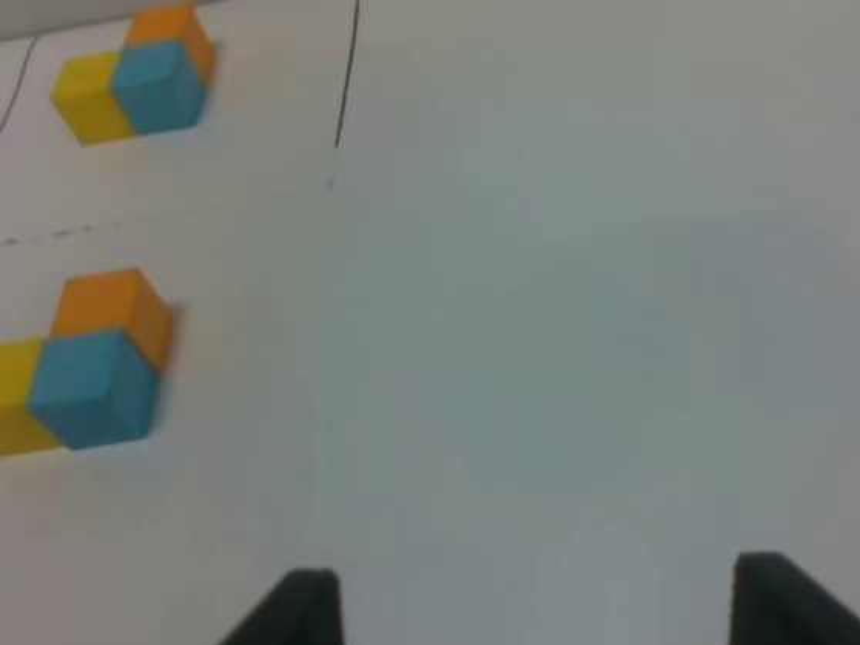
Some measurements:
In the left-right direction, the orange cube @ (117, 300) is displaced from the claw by eighteen centimetres to the left.
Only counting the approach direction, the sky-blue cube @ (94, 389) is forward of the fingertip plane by thirty centimetres.
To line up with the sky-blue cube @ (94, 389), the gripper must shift left.
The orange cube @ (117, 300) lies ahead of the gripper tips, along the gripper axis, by thirty-five centimetres.
